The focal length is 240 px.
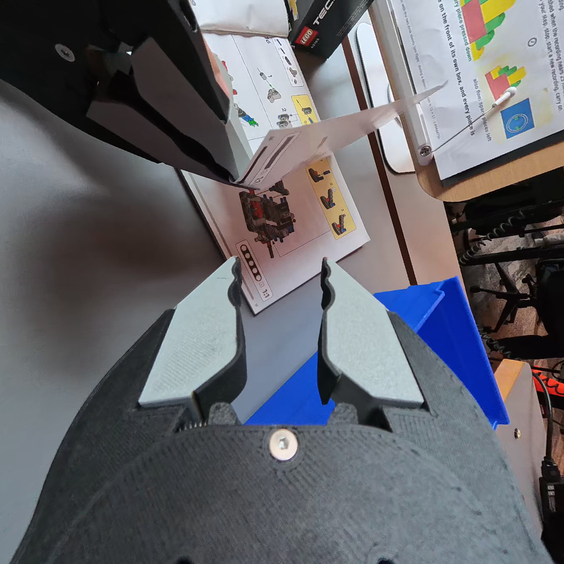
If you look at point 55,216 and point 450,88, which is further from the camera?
point 450,88

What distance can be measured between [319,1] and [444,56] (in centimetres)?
14.9

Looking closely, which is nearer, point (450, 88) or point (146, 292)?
point (146, 292)

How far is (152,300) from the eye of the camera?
7.56 inches

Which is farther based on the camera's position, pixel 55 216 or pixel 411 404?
pixel 55 216

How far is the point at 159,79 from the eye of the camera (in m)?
0.102

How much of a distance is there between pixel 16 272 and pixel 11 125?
0.098m

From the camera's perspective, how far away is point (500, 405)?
0.944 ft

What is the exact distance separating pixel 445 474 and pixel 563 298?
196.0 centimetres

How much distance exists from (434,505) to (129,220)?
0.226 m

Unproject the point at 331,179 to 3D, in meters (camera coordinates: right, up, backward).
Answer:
(0.063, 0.130, -0.299)

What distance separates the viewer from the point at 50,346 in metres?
0.159

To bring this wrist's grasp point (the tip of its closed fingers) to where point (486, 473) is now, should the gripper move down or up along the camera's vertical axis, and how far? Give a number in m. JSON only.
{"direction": "down", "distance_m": 0.054}

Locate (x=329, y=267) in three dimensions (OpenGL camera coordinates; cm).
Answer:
(2.5, 0.8, -12.3)

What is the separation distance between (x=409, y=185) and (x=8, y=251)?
485mm

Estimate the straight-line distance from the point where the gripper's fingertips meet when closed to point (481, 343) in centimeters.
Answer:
26.7

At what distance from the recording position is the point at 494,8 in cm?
24.0

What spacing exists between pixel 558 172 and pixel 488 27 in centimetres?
139.8

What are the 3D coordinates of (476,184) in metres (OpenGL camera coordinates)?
(0.242, 0.122, -0.294)

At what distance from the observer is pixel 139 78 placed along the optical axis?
102mm

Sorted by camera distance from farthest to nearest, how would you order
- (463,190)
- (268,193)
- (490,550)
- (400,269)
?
(400,269), (463,190), (268,193), (490,550)

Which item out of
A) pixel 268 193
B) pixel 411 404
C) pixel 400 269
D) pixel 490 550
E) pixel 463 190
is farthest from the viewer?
pixel 400 269

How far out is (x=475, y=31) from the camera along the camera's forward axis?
0.821 ft

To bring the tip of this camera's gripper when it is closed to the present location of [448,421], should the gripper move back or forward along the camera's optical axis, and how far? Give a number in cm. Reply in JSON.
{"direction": "back", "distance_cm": 9.5}

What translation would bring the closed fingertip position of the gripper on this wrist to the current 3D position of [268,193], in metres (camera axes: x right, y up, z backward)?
(-0.013, 0.080, -0.098)

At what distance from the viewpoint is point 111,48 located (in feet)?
0.302

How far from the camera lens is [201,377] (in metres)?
0.068
